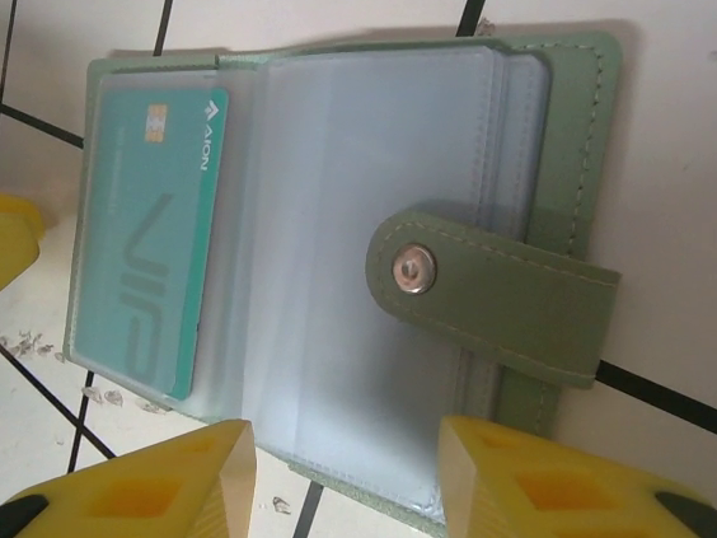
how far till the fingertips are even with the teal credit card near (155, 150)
approximately 3.0in
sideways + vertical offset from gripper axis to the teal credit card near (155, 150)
left 2.1in, up 1.4in
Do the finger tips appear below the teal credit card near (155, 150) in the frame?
yes
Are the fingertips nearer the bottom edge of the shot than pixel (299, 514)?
no
